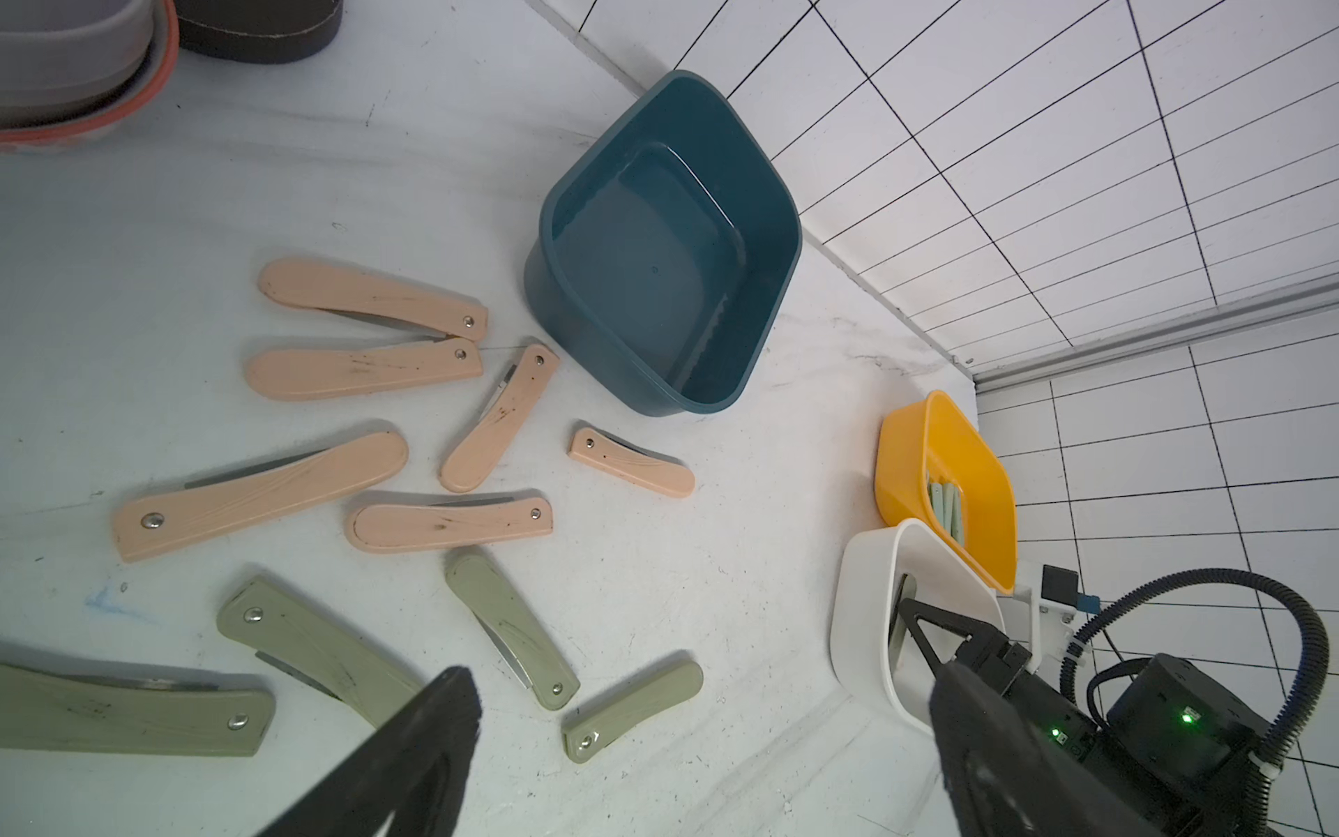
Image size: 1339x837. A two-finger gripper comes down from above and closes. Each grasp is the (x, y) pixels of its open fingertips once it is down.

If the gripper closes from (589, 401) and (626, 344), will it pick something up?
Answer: Yes

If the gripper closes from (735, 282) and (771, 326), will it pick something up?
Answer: Yes

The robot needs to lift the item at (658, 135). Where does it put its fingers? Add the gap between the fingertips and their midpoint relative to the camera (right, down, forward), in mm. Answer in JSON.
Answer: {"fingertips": [[575, 114], [632, 189]], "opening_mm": 56, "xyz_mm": [-61, -174, 325]}

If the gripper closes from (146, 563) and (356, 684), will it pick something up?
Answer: No

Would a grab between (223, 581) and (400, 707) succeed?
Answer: Yes

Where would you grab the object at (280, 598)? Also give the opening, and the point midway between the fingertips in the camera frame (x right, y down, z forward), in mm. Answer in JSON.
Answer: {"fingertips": [[222, 583], [403, 704]], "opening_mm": 90, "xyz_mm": [-166, 94, 208]}

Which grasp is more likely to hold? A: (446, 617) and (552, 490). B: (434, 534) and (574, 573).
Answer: A

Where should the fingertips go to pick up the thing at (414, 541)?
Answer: [[450, 634], [562, 496]]

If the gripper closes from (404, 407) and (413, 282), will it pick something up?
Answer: Yes

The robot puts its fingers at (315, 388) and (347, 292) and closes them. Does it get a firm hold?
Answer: No

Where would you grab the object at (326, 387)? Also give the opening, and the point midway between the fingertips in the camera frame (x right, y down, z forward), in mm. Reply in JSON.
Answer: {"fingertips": [[376, 266], [377, 414]], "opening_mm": 76, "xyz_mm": [-165, -40, 245]}

